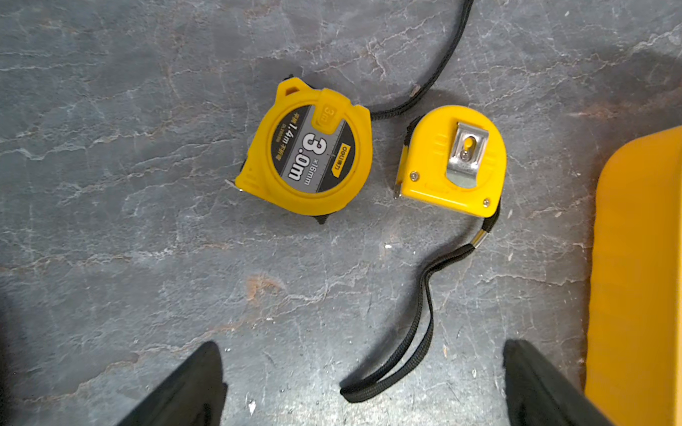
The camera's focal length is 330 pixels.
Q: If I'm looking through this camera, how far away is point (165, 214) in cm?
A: Point (165, 214) sits about 18.5 cm away.
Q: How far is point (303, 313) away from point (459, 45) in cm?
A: My estimate is 17.8 cm.
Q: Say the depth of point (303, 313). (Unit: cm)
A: Estimated at 19.3 cm.
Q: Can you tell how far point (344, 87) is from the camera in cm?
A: Maybe 19.2 cm.
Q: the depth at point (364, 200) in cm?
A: About 19.4 cm from the camera.
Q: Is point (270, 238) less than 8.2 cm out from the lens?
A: No.
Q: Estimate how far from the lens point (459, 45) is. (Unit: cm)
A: I'd estimate 19.8 cm.
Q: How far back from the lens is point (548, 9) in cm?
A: Close to 20.2 cm.
